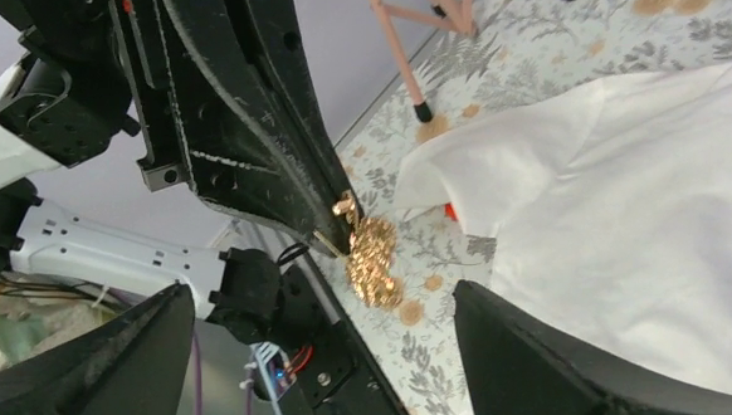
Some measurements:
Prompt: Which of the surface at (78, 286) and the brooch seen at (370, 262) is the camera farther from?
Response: The surface at (78, 286)

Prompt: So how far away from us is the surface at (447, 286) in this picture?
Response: Approximately 56.1 cm

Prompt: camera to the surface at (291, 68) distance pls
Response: Approximately 20.6 cm

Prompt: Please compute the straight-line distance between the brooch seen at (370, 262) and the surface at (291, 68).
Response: Approximately 8.2 cm

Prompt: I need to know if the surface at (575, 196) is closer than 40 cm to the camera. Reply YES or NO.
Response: NO

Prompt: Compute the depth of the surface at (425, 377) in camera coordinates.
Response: Approximately 52.4 cm

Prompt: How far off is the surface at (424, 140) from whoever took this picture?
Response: Approximately 69.7 cm

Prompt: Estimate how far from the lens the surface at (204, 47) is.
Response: Approximately 19.2 cm

